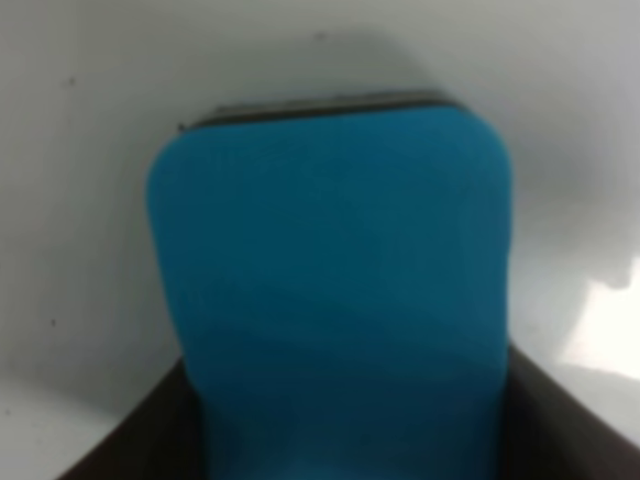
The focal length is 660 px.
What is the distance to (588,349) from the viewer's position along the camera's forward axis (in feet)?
0.398

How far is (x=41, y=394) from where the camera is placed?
121 mm

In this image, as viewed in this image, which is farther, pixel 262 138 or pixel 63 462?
pixel 63 462

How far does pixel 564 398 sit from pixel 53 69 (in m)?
0.091

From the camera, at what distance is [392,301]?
0.097 metres

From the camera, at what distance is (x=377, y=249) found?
95 millimetres

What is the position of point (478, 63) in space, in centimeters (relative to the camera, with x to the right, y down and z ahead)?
(2.5, -2.8, 10.7)

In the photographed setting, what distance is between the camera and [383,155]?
0.091 metres

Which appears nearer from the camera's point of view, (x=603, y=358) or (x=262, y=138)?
(x=262, y=138)

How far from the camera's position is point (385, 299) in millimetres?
97

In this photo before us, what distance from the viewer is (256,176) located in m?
0.092

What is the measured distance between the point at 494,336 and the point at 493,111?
0.037 m

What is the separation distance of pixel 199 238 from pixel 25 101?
3.8 cm

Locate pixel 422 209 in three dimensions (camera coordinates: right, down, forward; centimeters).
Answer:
(1.4, -0.4, 9.3)

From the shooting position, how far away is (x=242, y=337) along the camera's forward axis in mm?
99

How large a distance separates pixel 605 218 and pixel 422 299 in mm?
39

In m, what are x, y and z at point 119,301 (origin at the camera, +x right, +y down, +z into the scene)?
(-0.035, 0.011, 0.117)

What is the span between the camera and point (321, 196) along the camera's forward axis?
92 mm

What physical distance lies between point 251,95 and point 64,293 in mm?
47

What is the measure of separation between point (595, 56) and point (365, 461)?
0.073 m
